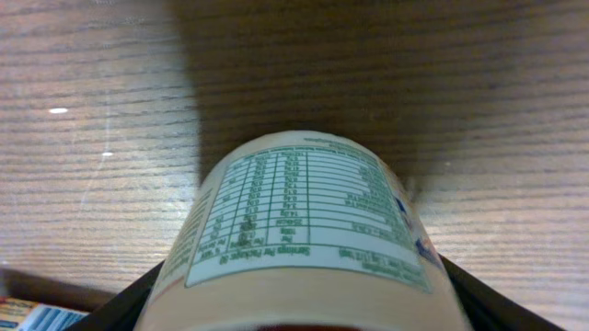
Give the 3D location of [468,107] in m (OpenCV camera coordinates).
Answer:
(0.048, -0.016, 0.081)

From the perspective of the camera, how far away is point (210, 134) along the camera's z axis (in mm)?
90

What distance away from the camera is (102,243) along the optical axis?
12.2cm

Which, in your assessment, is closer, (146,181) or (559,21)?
(559,21)

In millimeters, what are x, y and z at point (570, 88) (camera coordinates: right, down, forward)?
(72, -20, 77)

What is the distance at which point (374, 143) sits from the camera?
3.48 inches

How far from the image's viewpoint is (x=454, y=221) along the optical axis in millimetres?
104

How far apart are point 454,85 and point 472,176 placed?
3.3cm

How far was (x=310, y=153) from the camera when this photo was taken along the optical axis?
7.6 cm

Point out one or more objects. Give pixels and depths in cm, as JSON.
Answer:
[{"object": "tub", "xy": [304, 231], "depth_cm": 5.8}]

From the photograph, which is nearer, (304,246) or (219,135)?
(304,246)

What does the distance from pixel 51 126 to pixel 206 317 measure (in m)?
0.083

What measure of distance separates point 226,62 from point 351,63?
3.2cm

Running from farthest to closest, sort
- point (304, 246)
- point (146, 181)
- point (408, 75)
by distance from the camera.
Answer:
point (146, 181)
point (408, 75)
point (304, 246)

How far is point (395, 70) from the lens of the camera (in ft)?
0.251

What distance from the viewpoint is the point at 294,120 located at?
0.086 meters

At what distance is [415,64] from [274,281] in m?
0.062

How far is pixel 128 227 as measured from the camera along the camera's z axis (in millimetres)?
116
